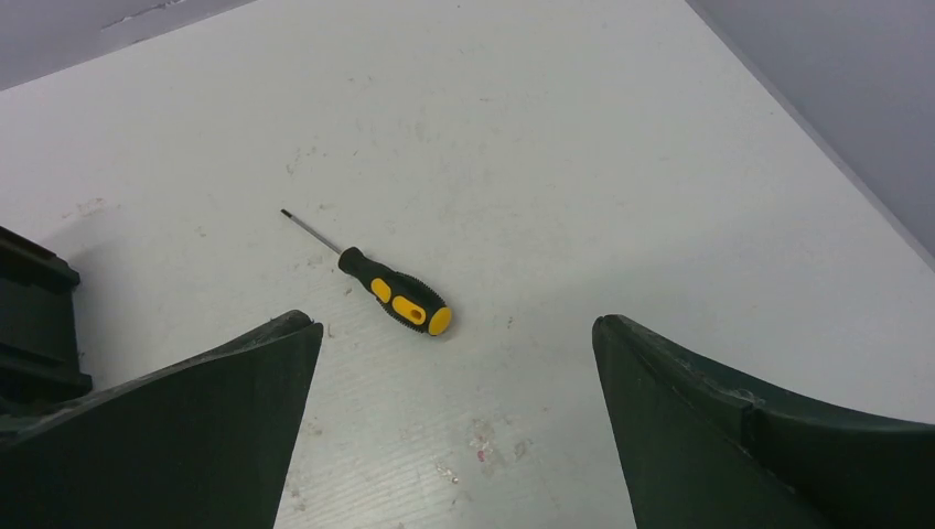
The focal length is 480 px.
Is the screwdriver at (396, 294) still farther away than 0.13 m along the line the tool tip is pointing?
Nope
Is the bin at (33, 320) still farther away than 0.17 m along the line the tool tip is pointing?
Nope
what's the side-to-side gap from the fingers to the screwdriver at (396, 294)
0.035 m left
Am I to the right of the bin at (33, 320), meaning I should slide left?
Yep
